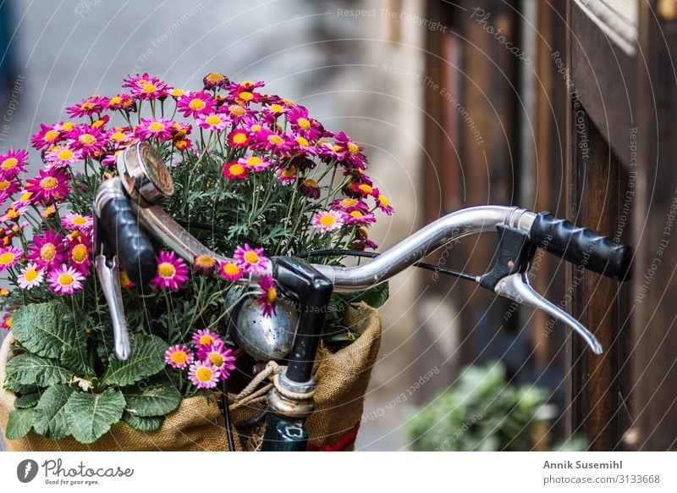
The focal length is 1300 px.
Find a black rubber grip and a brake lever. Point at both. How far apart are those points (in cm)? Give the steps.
Black rubber grip: at (582, 246), depth: about 135.2 cm
Brake lever: at (520, 284), depth: about 138.6 cm
Difference in the image plane: about 7.2 cm
Depth difference = 138.6 - 135.2 = 3.4 cm
Distance = sqrt(difference in the image plane^2 + depth difference^2) = sqrt(7.2^2 + 3.4^2) = 8.0 cm
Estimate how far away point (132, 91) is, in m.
1.59
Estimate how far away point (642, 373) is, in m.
1.84
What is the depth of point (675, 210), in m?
1.78
